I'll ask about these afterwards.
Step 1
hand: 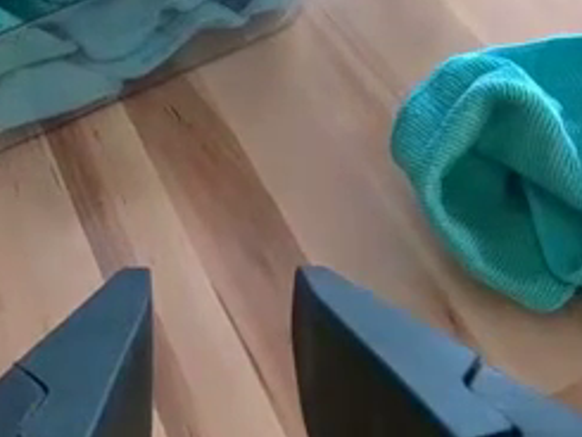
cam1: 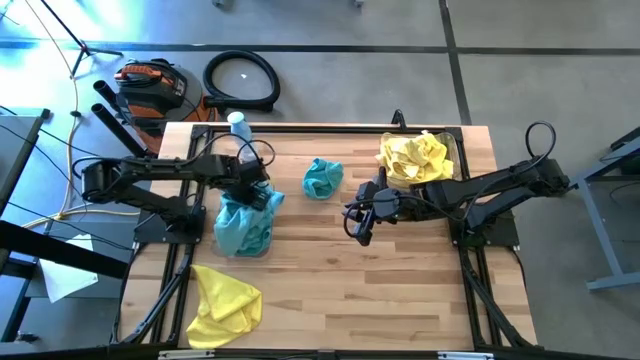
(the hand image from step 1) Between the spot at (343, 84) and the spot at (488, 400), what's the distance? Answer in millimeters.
about 342 mm
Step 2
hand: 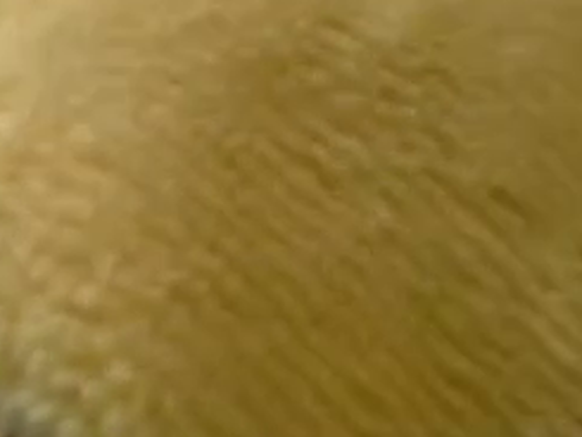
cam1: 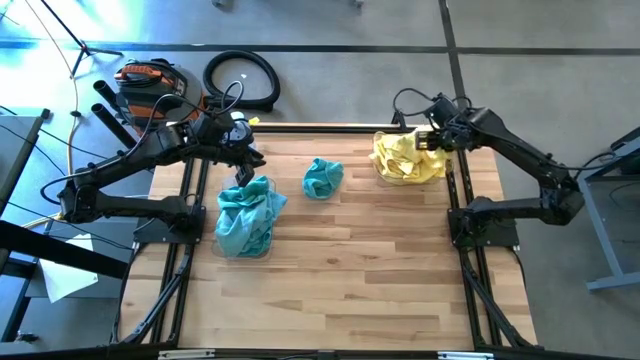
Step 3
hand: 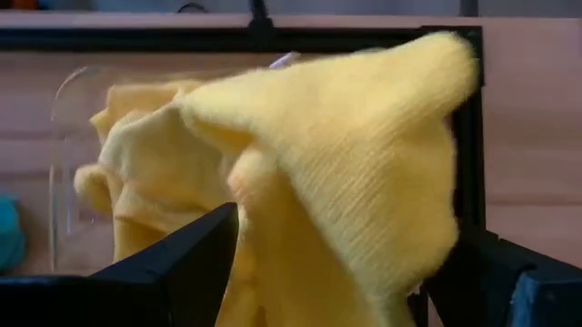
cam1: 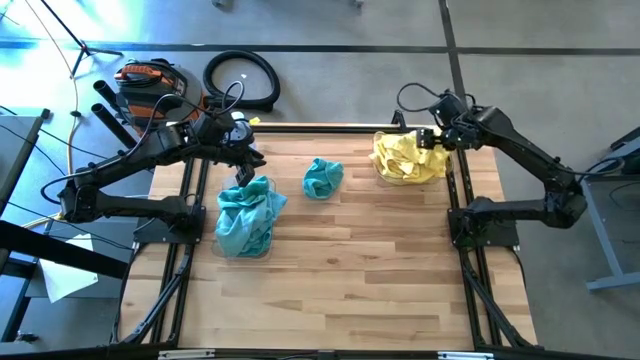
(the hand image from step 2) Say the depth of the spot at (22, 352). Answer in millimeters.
about 54 mm
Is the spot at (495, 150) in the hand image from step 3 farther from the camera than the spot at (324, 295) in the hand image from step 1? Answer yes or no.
yes
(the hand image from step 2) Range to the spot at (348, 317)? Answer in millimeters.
about 60 mm
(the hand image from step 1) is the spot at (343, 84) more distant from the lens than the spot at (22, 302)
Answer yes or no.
yes
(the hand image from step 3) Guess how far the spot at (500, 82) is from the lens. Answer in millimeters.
about 309 mm
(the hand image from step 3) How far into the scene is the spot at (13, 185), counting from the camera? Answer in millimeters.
about 312 mm
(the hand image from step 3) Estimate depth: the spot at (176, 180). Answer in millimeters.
about 194 mm
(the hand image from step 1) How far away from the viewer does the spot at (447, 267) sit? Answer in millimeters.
about 354 mm
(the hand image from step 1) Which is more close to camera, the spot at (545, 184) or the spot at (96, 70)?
the spot at (545, 184)
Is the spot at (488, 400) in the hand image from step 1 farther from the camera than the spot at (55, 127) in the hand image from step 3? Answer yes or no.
no
